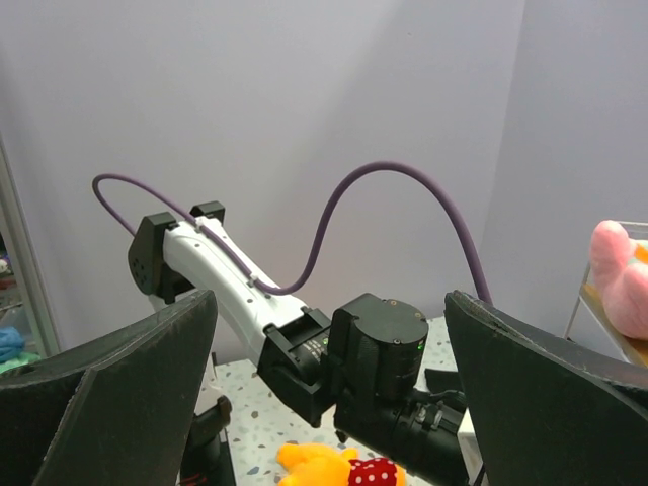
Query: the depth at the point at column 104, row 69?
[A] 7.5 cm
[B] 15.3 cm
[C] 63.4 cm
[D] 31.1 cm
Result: [C]
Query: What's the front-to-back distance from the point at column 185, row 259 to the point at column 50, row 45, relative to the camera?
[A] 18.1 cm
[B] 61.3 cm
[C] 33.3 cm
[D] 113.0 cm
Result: [A]
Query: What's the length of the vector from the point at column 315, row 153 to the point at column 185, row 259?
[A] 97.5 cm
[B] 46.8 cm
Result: [B]
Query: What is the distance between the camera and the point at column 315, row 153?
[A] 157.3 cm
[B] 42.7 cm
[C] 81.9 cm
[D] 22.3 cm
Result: [C]
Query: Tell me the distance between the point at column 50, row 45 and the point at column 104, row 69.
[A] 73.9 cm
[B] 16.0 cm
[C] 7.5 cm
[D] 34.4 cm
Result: [C]
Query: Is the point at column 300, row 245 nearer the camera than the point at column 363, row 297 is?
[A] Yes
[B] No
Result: [B]
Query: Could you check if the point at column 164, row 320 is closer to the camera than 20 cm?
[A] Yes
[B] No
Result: [A]
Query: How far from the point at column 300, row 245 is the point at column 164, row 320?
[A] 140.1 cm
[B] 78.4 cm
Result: [B]
